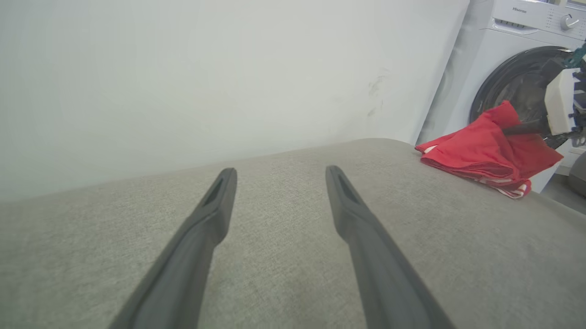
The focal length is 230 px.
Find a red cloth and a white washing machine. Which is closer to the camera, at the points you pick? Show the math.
Red cloth: pixel (497, 159), depth ~ 34.3 cm
White washing machine: pixel (519, 33), depth ~ 85.6 cm
Compare the depths: 34.3 < 85.6
Closer to the camera: red cloth
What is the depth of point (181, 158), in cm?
43.4
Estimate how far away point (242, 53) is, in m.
0.438
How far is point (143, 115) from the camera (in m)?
0.371
